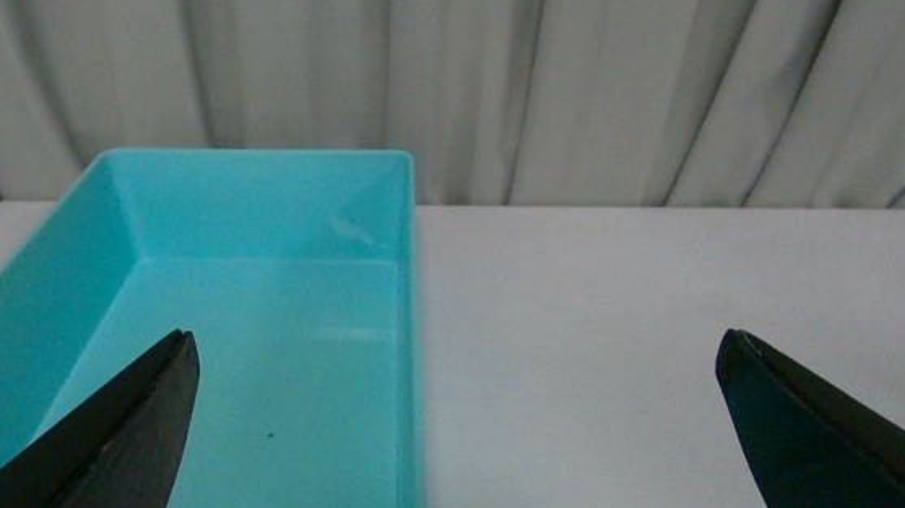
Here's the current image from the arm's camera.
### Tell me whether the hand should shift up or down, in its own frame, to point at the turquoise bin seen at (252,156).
down

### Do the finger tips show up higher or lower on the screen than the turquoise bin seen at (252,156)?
lower

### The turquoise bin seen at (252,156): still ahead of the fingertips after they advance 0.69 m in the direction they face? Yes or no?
no

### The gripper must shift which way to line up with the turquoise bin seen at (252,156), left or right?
left

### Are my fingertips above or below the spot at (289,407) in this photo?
above

